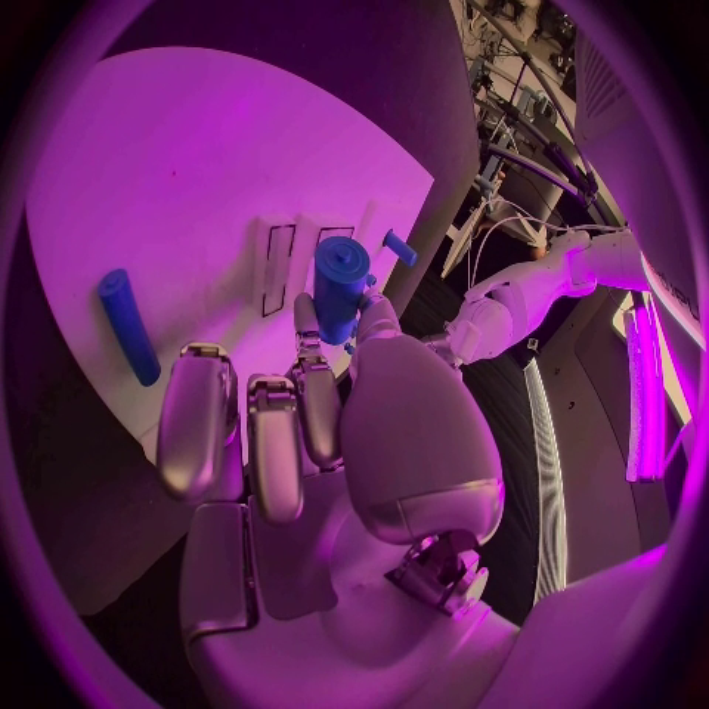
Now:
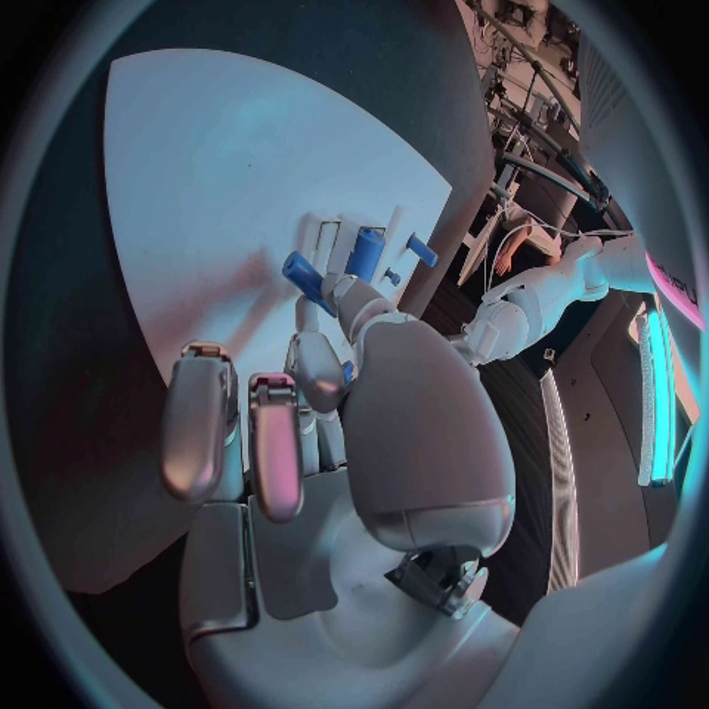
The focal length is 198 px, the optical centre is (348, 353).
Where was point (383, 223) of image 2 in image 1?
[351, 222]
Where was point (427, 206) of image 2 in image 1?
[406, 199]
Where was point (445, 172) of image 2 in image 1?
[427, 163]
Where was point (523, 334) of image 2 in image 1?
[507, 332]
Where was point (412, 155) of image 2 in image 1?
[388, 143]
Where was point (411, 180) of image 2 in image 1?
[386, 172]
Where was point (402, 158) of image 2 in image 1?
[375, 147]
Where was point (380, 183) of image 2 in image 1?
[348, 176]
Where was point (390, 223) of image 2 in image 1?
[362, 221]
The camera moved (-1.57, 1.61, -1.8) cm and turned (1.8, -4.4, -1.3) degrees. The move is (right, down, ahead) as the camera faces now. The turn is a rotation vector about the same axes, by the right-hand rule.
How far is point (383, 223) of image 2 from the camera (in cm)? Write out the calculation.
Match in image 1: (351, 222)
Lens distortion: too large to triangulate
Estimated depth: about 19.0 cm
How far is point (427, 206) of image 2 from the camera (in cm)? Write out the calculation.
Match in image 1: (406, 199)
Lens distortion: too large to triangulate
Estimated depth: about 23.8 cm
